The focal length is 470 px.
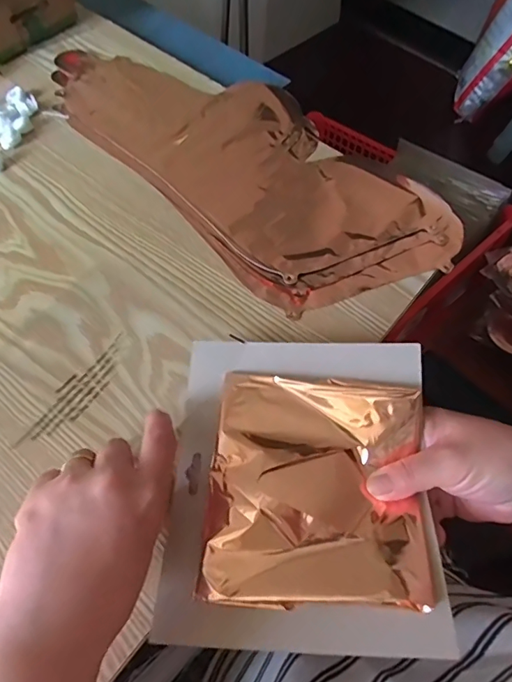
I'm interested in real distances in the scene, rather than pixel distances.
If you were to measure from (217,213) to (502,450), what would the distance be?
31.2 cm

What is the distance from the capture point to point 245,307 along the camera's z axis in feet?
1.322

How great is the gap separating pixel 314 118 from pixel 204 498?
2.825 ft

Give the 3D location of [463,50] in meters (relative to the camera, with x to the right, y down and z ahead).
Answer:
(0.963, -1.348, 2.200)

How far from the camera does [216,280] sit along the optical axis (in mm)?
415

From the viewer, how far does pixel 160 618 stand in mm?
268

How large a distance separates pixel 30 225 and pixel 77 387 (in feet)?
0.580

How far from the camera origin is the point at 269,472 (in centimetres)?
29.9

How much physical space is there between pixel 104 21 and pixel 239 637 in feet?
2.272

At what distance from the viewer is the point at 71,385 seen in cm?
36.0

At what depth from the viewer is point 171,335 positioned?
15.16 inches

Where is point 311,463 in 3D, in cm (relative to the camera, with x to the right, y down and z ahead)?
(3.6, 7.9, 30.7)

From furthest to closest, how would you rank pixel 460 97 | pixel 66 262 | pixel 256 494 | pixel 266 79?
pixel 460 97 > pixel 266 79 > pixel 66 262 > pixel 256 494

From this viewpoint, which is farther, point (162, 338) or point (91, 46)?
point (91, 46)

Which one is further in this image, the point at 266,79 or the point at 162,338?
the point at 266,79

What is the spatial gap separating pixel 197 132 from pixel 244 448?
367 millimetres

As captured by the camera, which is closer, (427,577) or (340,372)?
(427,577)

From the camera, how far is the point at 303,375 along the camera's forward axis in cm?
33.7

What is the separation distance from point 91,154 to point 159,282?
0.179 metres

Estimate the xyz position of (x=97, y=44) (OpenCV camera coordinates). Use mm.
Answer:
(-193, -361, 578)

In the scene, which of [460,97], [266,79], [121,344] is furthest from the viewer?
[460,97]

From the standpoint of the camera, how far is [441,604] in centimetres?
25.5

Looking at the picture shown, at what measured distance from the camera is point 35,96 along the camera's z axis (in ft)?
1.735
